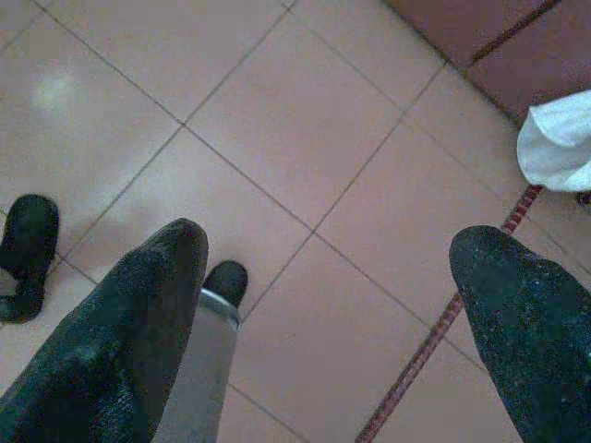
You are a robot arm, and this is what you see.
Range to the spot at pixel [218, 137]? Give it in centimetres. Looks like 64.5 cm.
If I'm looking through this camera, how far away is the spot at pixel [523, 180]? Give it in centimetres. Approximately 75.0 cm.
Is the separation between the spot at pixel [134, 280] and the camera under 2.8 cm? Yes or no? no
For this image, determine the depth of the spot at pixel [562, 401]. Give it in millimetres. It's roughly 60 mm from the lens.
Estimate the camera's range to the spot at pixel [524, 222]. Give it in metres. Roughly 0.746 m.
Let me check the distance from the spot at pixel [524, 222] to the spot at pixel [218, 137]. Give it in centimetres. Close to 62.3 cm.
